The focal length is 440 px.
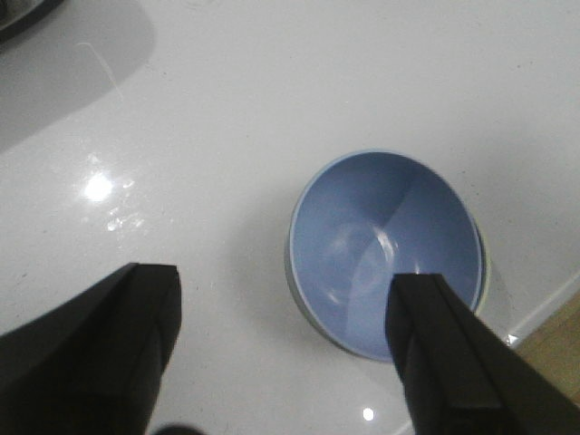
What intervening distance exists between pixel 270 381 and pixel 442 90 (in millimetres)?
281

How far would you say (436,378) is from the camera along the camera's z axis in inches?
3.08

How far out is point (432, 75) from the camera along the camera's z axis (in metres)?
0.399

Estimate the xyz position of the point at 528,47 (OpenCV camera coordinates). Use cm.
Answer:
(21.6, -13.6, 40.7)

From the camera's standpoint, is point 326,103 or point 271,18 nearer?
point 326,103

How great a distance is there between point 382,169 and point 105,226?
0.222m

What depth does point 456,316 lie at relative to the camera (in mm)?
92

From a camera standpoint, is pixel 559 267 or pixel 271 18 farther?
pixel 271 18

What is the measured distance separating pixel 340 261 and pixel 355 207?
0.133ft

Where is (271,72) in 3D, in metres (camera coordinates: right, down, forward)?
(-0.017, -0.113, 0.401)

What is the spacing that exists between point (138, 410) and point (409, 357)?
54 millimetres

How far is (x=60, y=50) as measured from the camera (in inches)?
16.13

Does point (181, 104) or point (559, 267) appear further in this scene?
point (181, 104)

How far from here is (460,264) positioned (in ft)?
0.999

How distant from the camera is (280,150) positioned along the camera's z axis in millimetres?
377

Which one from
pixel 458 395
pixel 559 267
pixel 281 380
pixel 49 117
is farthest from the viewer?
pixel 49 117

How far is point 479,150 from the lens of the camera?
0.376 meters

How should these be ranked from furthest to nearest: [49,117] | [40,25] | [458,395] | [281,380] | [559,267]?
1. [40,25]
2. [49,117]
3. [559,267]
4. [281,380]
5. [458,395]

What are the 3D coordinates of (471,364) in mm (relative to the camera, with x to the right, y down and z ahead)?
(32, 30, 80)

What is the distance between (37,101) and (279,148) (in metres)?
0.217

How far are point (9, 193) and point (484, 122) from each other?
0.402 m

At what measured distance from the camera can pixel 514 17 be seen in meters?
0.417

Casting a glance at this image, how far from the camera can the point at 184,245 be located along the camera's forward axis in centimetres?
35.3
